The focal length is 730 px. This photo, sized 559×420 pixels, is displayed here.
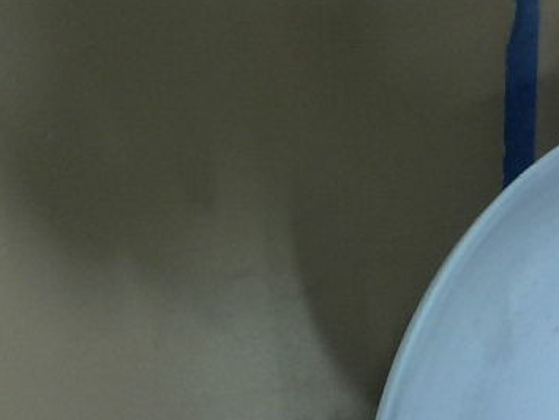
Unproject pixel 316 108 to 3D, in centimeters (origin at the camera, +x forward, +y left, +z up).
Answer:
(20.0, -1.0, 2.8)

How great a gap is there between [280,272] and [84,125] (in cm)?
6.7

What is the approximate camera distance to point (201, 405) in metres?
0.22

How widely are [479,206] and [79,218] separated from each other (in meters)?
0.11

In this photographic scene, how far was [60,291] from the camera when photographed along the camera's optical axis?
20.6cm

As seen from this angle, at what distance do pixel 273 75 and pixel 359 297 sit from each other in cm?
7.0

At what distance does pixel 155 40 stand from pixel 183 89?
0.047 feet

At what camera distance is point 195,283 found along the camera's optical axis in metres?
0.21

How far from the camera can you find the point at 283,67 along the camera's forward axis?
7.71 inches

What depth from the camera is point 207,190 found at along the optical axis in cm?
20.3

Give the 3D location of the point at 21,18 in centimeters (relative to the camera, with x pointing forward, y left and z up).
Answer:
(18.6, 6.3, 4.7)

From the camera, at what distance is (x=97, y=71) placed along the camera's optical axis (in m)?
0.19

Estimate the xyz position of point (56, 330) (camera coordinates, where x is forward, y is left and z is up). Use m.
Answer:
(0.209, 0.061, -0.033)

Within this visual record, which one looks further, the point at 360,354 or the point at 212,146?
the point at 360,354

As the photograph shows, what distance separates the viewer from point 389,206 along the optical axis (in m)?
0.21

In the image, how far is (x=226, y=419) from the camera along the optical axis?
0.22m

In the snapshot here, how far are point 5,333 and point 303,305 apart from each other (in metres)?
0.08

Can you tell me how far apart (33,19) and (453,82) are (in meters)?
0.11

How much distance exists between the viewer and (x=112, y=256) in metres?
0.20

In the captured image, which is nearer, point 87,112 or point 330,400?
point 87,112
